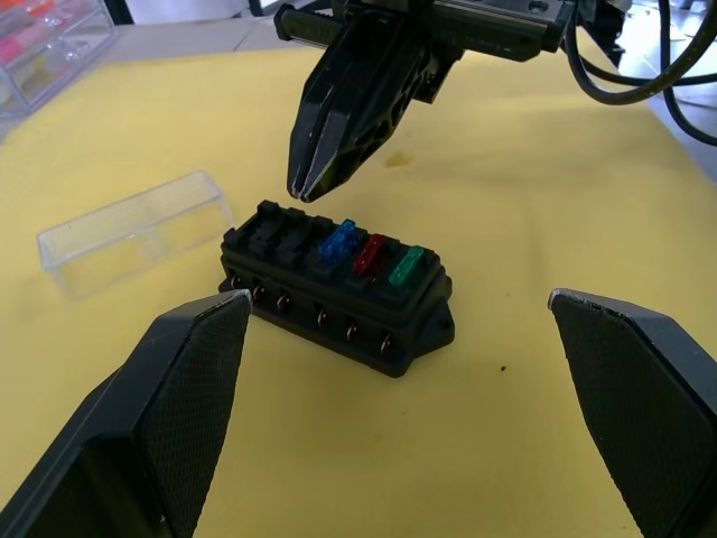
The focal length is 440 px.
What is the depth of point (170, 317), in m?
0.077
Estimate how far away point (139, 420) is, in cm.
5.7
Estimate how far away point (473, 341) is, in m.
0.167
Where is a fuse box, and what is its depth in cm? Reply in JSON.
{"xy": [335, 286], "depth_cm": 15.6}
